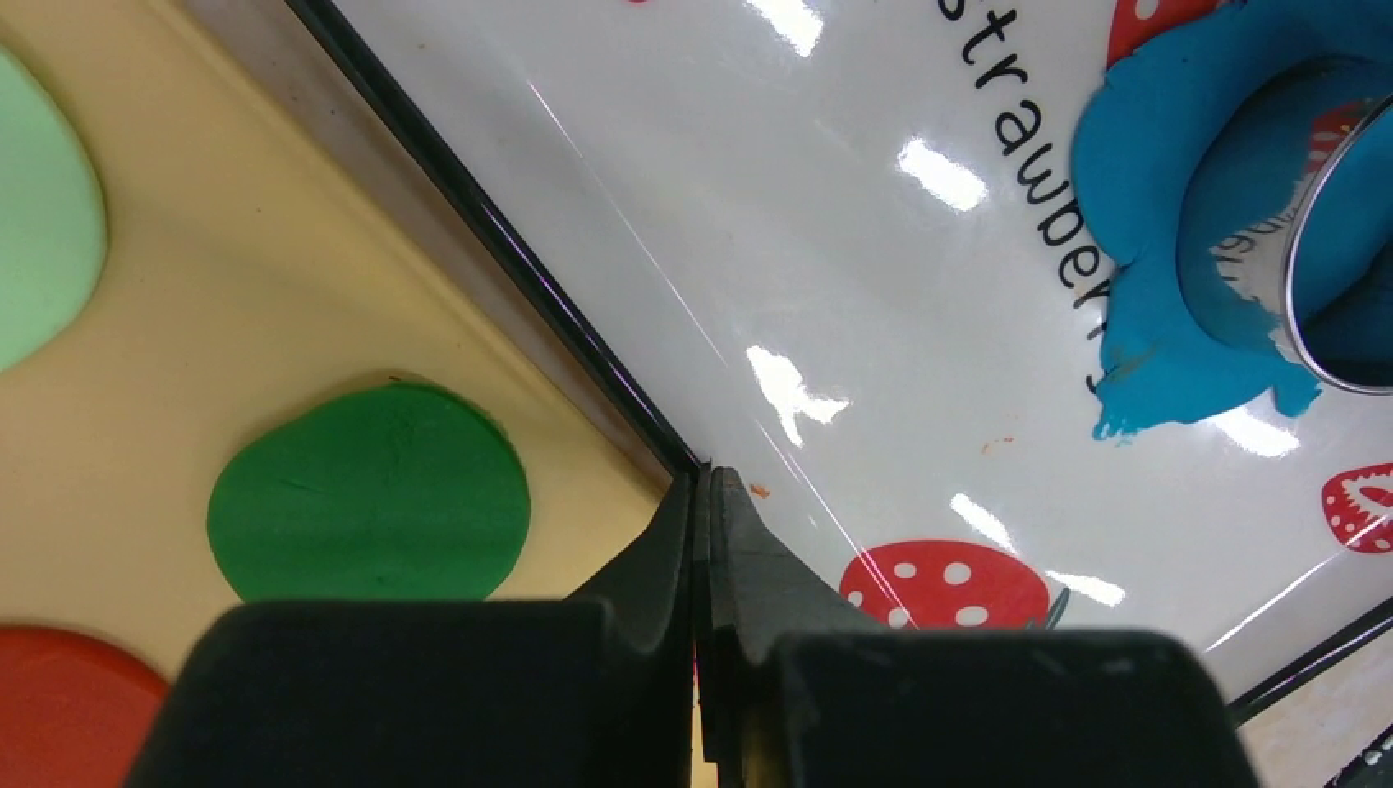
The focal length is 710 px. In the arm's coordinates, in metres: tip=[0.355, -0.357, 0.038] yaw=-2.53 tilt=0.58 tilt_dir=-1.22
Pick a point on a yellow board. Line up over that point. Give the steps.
Yellow board: pixel (273, 302)
Spot straight below the gripper: (694, 452)
Gap right in the picture: about -0.083 m
Gap up in the picture: about 0.038 m
Picture right, in the arm's axes = (cos(yaw), sin(yaw)) = (cos(-2.53), sin(-2.53)) = (-0.819, -0.574)
Picture up, in the arm's axes = (-sin(yaw), cos(yaw)) = (0.574, -0.819)
Move = gap right * picture right + gap up * picture up = -0.083 * (-0.819, -0.574) + 0.038 * (0.574, -0.819) = (0.090, 0.017) m
Target = tip + move = (0.355, -0.357) + (0.090, 0.017) = (0.445, -0.340) m
Distance to move = sqrt(0.090^2 + 0.017^2) = 0.092 m
Lined up before the move (within 0.02 m)? 0.092 >= 0.02, so no
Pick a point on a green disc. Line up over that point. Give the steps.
Green disc: pixel (370, 508)
Spot straight below the gripper: (694, 452)
Gap right in the picture: about -0.072 m
Gap up in the picture: about -0.007 m
Picture right, in the arm's axes = (cos(yaw), sin(yaw)) = (cos(-2.53), sin(-2.53)) = (-0.819, -0.574)
Picture up, in the arm's axes = (-sin(yaw), cos(yaw)) = (0.574, -0.819)
Move = gap right * picture right + gap up * picture up = -0.072 * (-0.819, -0.574) + (-0.007) * (0.574, -0.819) = (0.055, 0.047) m
Target = tip + move = (0.355, -0.357) + (0.055, 0.047) = (0.410, -0.310) m
Distance to move = sqrt(0.055^2 + 0.047^2) = 0.072 m
Lined up before the move (within 0.02 m)? 0.072 >= 0.02, so no
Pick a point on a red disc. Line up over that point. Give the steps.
Red disc: pixel (79, 690)
Spot straight below the gripper: (694, 452)
Gap right in the picture: about -0.139 m
Gap up in the picture: about -0.049 m
Picture right, in the arm's axes = (cos(yaw), sin(yaw)) = (cos(-2.53), sin(-2.53)) = (-0.819, -0.574)
Picture up, in the arm's axes = (-sin(yaw), cos(yaw)) = (0.574, -0.819)
Move = gap right * picture right + gap up * picture up = -0.139 * (-0.819, -0.574) + (-0.049) * (0.574, -0.819) = (0.086, 0.120) m
Target = tip + move = (0.355, -0.357) + (0.086, 0.120) = (0.441, -0.237) m
Distance to move = sqrt(0.086^2 + 0.120^2) = 0.148 m
Lined up before the move (within 0.02 m)? 0.148 >= 0.02, so no
